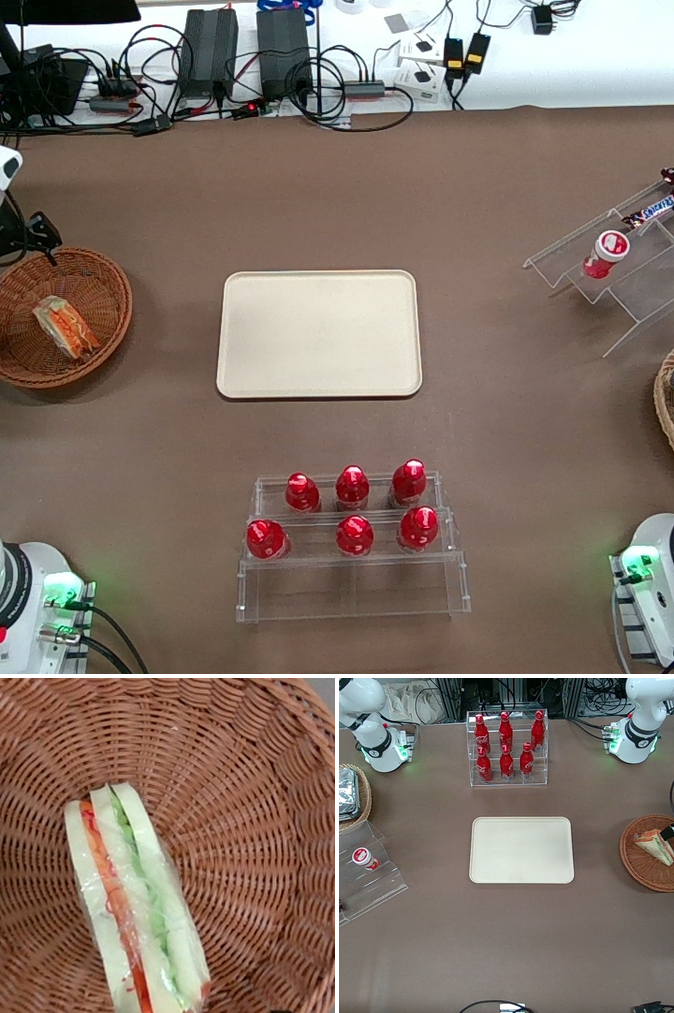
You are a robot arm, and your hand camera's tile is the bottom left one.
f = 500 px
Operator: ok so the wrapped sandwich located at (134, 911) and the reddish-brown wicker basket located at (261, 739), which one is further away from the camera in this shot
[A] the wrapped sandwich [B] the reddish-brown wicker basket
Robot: B
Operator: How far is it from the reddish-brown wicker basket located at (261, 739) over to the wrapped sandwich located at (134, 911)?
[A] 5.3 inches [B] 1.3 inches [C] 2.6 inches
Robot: A
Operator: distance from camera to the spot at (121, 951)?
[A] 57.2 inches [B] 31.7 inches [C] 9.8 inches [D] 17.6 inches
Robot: C
